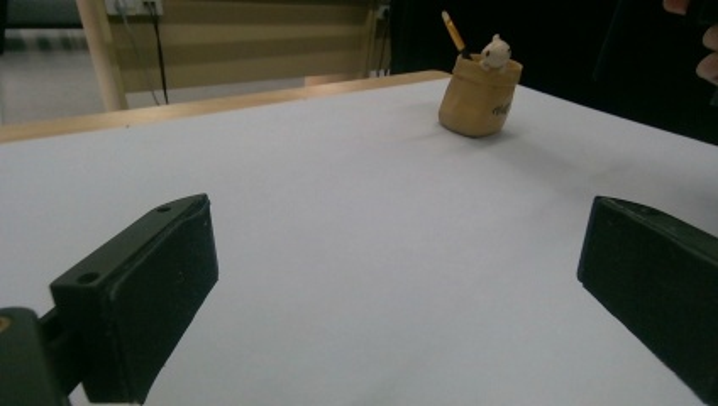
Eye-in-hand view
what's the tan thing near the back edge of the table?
It's a small tan pouch-like container with an orange stick-like item and a small pale figure at its top.
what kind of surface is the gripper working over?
A plain white tabletop with a light wood edge along the back.
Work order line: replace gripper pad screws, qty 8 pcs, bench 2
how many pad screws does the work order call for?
8 pcs
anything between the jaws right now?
No, the jaws are open and empty.
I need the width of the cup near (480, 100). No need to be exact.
Approximately 7 cm.
